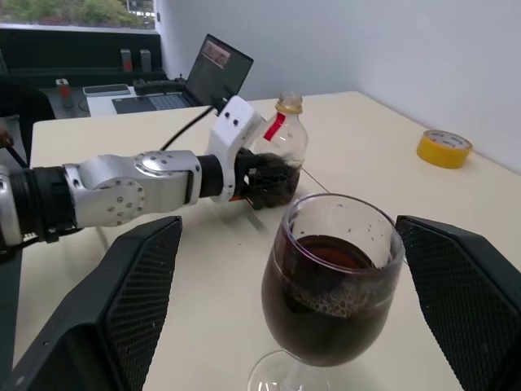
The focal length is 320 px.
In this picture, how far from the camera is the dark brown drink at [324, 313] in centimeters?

14.8 cm

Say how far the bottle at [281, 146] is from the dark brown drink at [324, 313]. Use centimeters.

24.8 cm

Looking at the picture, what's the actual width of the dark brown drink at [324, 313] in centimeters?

6.5 cm

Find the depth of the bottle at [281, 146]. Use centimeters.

36.9 cm

